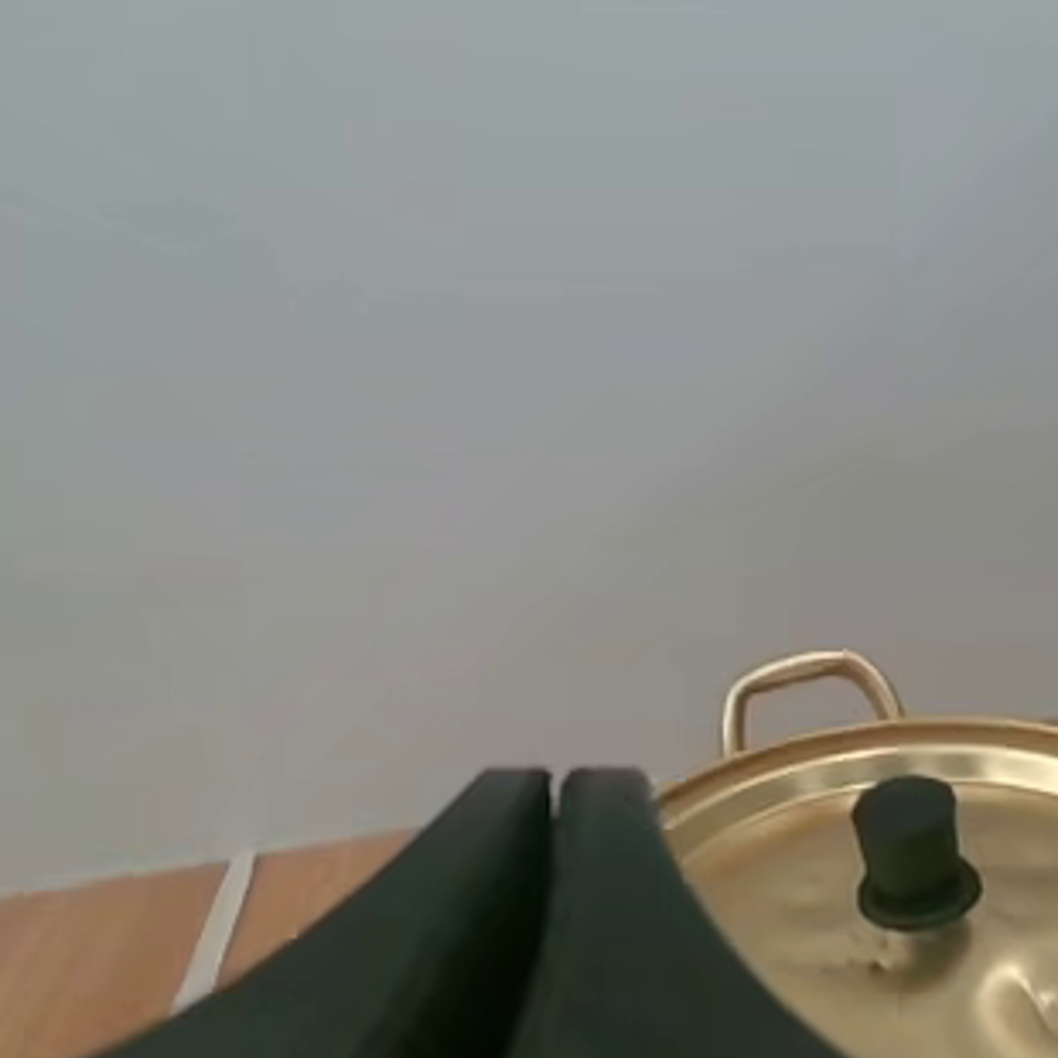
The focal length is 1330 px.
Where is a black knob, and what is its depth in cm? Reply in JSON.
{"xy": [919, 885], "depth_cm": 28.6}
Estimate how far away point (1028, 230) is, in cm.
45.2
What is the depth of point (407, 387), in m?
0.45
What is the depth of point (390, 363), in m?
0.45
